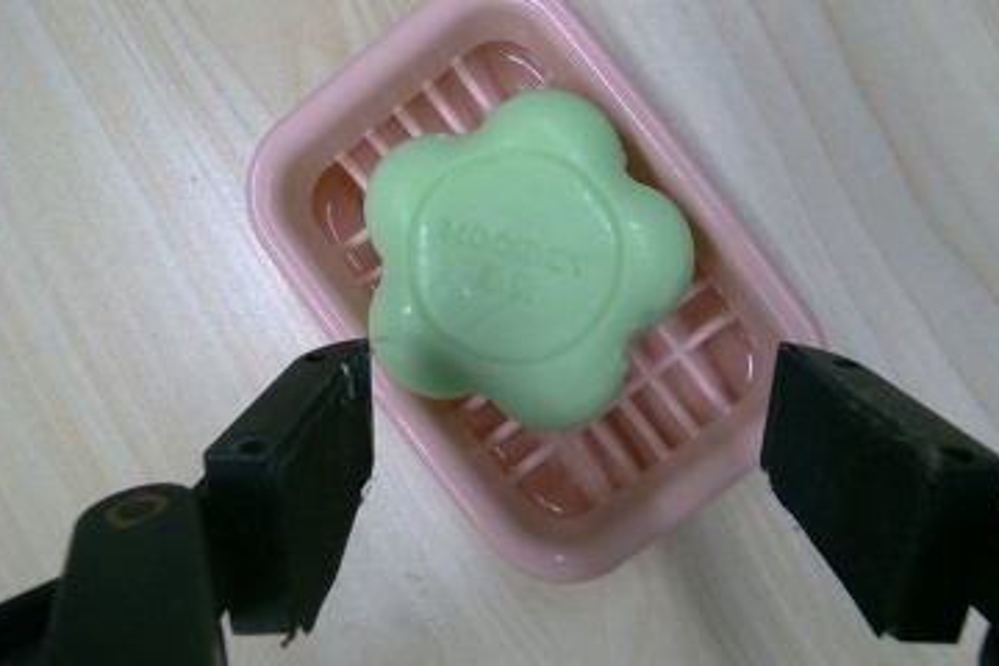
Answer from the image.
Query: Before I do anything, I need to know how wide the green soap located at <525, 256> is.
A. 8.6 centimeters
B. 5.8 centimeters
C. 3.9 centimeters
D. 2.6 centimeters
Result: B. 5.8 centimeters
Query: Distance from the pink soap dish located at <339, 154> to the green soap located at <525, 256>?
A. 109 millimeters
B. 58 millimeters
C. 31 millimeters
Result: B. 58 millimeters
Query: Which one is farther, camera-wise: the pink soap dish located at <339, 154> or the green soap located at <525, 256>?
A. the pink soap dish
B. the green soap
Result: A. the pink soap dish
